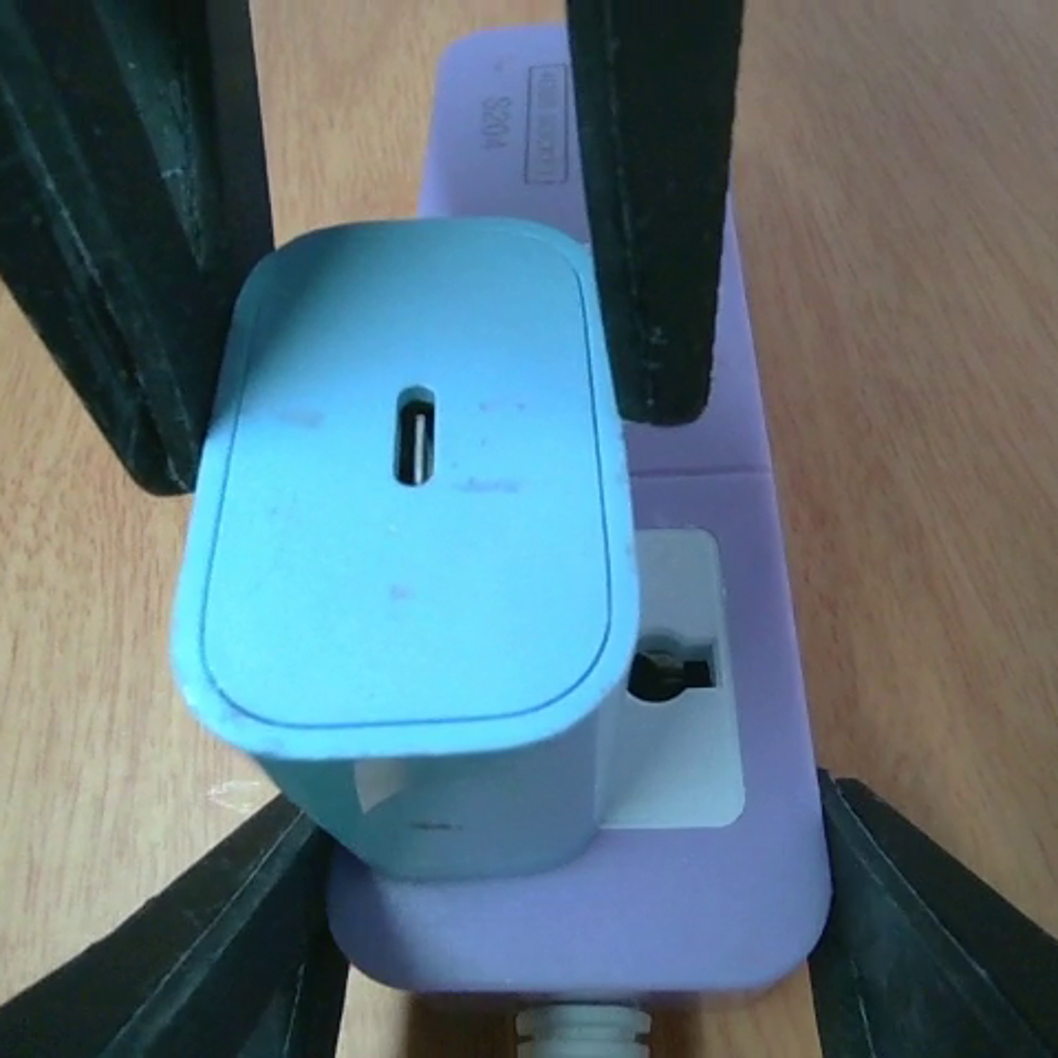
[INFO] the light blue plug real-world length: 54 mm.
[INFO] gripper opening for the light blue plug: 27 mm.
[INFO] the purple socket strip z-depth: 79 mm.
